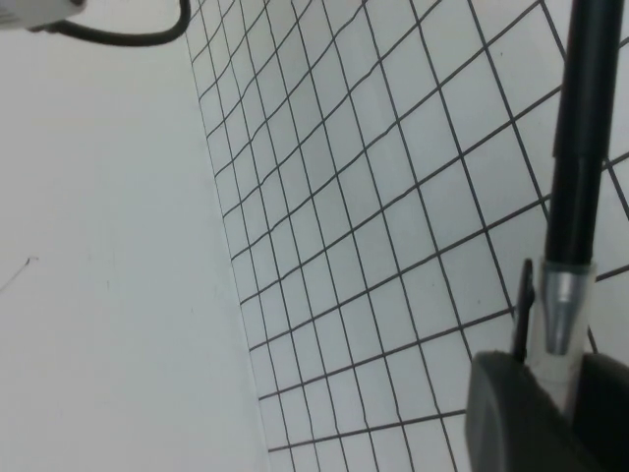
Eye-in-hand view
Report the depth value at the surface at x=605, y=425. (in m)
Estimated at 0.10 m.
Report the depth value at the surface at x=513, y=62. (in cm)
Roughly 38 cm.
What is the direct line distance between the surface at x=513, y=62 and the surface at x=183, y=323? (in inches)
Close to 14 in.
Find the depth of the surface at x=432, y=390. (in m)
I'd estimate 0.43 m.
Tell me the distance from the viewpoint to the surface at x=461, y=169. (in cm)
The depth is 41 cm.
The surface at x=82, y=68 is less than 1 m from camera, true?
yep
